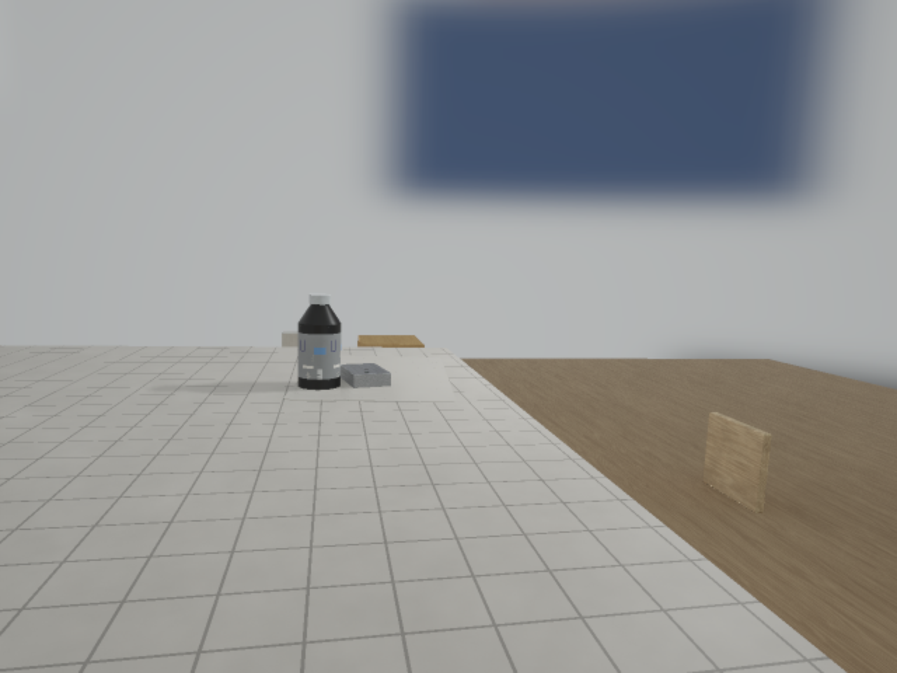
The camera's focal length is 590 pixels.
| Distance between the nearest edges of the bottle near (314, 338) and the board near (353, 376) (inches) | 0.5 |
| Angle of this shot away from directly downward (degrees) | 82 |
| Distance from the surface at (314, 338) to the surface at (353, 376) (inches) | 3.1 |
